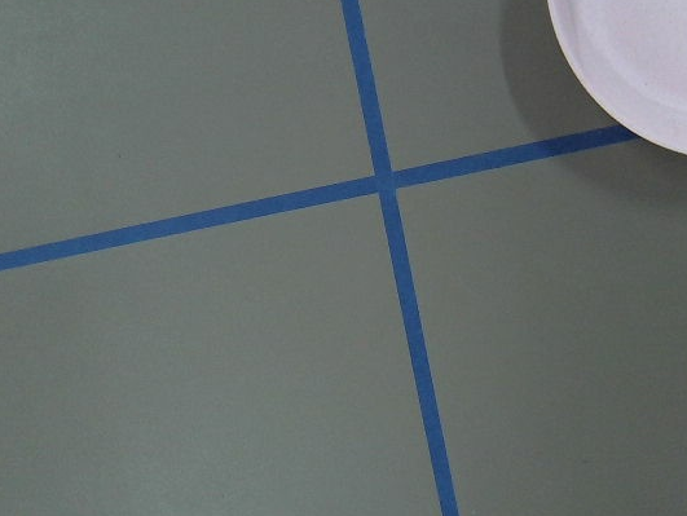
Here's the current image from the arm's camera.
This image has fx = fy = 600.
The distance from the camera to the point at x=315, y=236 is 35.7 centimeters.
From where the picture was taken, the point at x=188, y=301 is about 36.8 centimeters away.
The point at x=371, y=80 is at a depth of 34.8 centimeters.
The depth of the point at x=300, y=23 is 35.1 centimeters.
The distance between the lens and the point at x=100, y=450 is 38.0 centimeters.
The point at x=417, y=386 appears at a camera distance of 35.6 centimeters.
